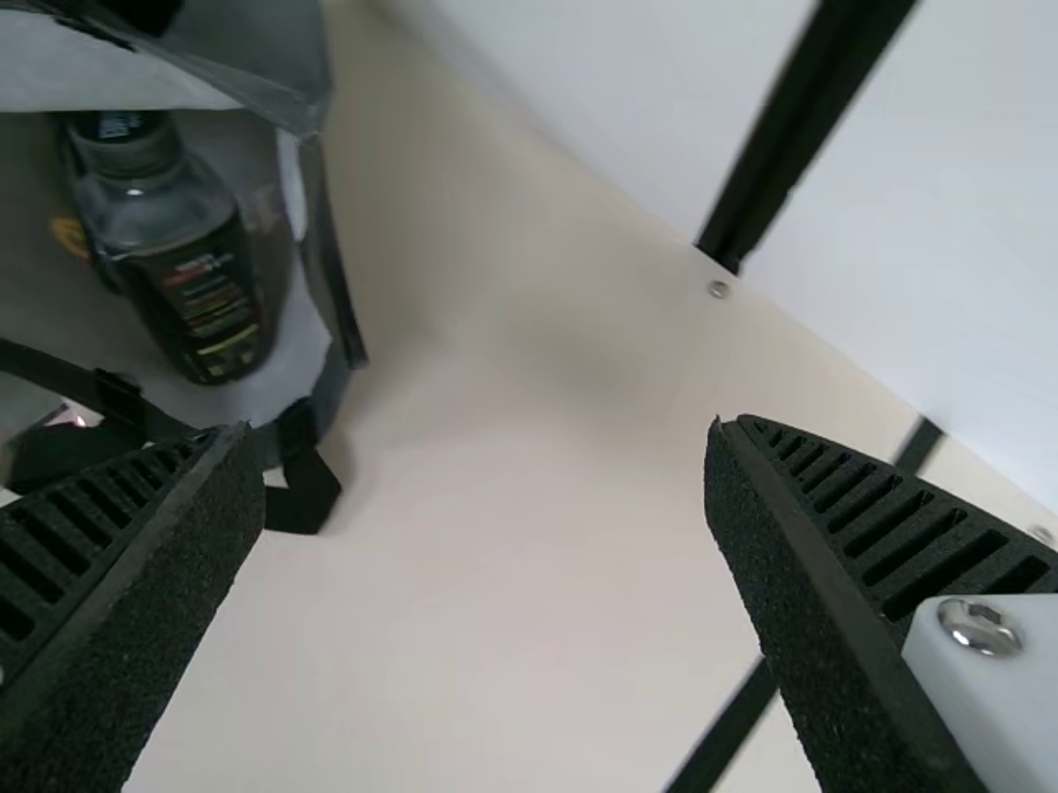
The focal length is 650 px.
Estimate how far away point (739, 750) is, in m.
0.347
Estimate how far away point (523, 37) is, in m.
0.450
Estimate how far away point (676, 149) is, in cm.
42.4
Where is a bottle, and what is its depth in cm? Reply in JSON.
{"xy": [159, 215], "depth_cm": 30.2}
